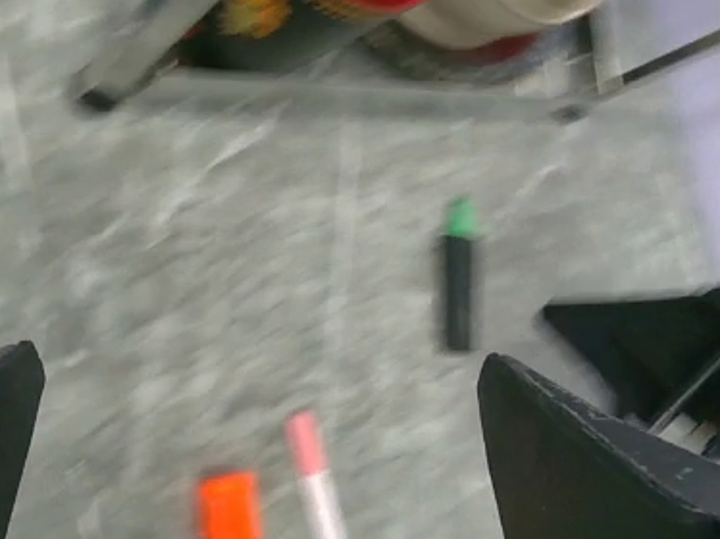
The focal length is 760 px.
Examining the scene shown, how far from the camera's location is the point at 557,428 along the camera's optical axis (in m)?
0.109

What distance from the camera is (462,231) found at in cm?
47.7

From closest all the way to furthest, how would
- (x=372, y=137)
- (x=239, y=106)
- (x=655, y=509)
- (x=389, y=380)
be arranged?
1. (x=655, y=509)
2. (x=239, y=106)
3. (x=389, y=380)
4. (x=372, y=137)

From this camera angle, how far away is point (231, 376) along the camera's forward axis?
1.209 feet

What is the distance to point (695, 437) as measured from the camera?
13.43 inches

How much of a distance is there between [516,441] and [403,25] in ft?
1.150

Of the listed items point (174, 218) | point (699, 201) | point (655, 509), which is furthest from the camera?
point (699, 201)

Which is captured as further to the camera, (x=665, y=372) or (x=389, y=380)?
(x=389, y=380)

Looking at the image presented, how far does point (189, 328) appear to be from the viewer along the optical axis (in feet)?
1.176

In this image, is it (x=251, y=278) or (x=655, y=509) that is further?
(x=251, y=278)

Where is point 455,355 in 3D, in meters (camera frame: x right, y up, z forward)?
(0.058, -0.053, 0.472)

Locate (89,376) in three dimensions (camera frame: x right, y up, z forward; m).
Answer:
(-0.119, -0.047, 0.322)

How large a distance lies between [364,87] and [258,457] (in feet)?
0.669

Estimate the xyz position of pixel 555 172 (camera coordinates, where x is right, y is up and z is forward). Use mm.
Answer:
(145, 73, 581)

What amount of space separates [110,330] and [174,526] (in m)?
0.094

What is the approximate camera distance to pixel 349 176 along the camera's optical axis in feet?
1.459

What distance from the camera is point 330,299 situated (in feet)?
1.368

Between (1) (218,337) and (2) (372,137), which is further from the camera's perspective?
(2) (372,137)

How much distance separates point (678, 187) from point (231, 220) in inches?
18.56

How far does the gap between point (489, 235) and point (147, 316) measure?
0.256m

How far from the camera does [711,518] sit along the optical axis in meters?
0.074

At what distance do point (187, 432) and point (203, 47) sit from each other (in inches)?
6.97

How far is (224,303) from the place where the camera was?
37.3 cm
